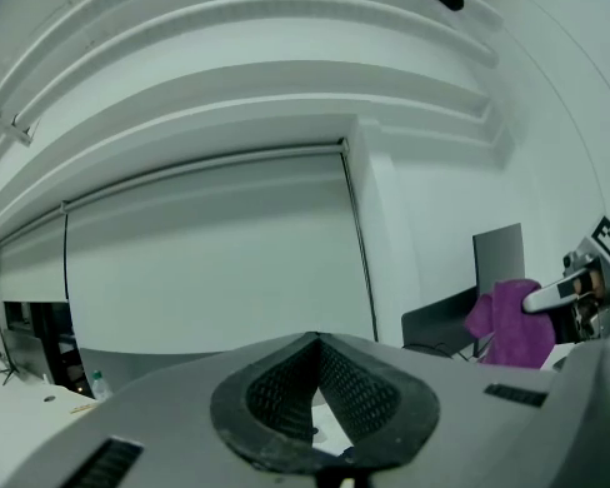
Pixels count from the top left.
<question>Guess how far point (274, 249) is from the lens.</question>
<answer>Looks like 31.6 inches.</answer>
<question>Report the depth value at point (243, 150).</question>
<answer>About 32.3 inches.</answer>
<question>Measure the straight-line distance from point (243, 150) to point (274, 249).</question>
<answer>Approximately 19.4 inches.</answer>
<question>At what distance from the camera does point (414, 253) appear?</question>
<answer>Estimated at 24.4 inches.</answer>
<question>Depth of point (416, 319) from the viewer?</question>
<answer>About 21.1 inches from the camera.</answer>
<question>how much farther is point (243, 135) compared to point (401, 242)</question>
<answer>Point (243, 135) is farther by 4.0 inches.</answer>
<question>Is point (305, 318) in excess of 40 inches from the lens?</question>
<answer>no</answer>
